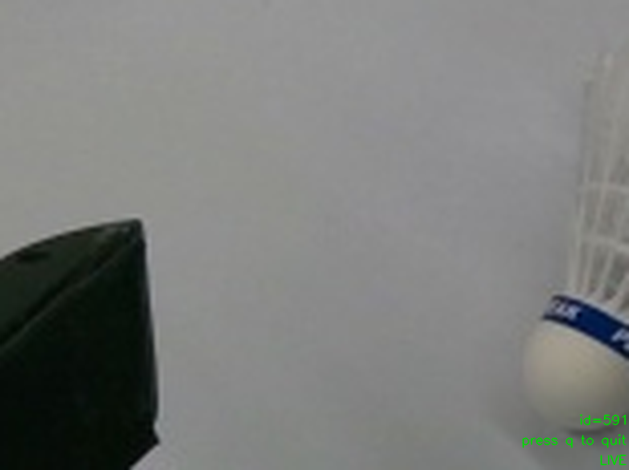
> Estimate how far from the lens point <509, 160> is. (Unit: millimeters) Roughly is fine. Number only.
227
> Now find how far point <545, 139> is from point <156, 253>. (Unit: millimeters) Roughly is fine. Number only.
104
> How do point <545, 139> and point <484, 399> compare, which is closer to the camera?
point <484, 399>
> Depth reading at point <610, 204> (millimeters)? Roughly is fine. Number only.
178
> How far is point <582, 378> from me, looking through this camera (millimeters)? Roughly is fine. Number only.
171
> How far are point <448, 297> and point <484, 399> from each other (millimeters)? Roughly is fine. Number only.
27
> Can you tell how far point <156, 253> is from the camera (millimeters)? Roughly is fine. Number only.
234
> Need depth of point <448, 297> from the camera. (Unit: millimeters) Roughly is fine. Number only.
208
